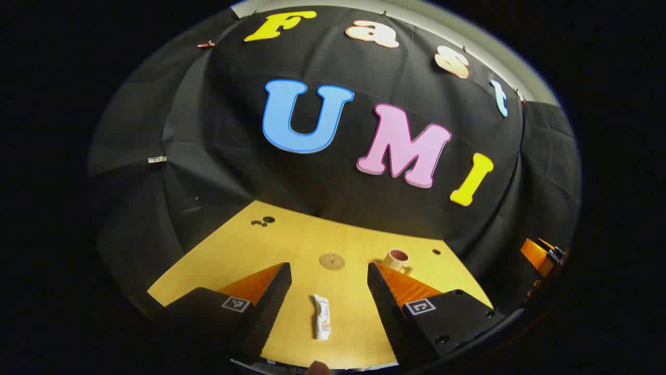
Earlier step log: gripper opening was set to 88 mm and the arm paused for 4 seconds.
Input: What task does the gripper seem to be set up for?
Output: It seems to be set up for handling small items on the table, perhaps placing the cup on the coaster.
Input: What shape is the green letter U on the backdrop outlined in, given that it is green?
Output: The U is blue, not green.
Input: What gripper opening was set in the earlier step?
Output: 88 mm
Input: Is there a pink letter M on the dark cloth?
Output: Yes, a pink M is on the dark cloth.
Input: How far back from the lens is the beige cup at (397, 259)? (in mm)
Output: 492
